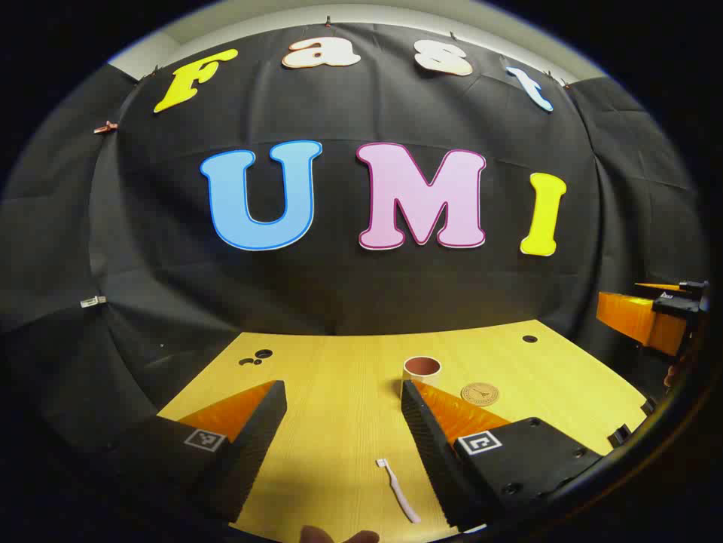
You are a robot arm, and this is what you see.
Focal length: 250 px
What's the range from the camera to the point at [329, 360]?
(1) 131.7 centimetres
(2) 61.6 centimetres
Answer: (2) 61.6 centimetres
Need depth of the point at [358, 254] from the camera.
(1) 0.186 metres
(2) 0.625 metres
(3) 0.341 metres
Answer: (2) 0.625 metres
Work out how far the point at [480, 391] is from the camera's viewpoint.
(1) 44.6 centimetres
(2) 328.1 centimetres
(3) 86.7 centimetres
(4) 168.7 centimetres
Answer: (1) 44.6 centimetres
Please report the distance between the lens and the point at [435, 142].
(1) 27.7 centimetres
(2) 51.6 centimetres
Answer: (2) 51.6 centimetres
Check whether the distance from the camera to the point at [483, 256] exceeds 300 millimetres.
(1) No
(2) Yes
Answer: (2) Yes
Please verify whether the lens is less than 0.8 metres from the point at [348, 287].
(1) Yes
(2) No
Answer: (1) Yes
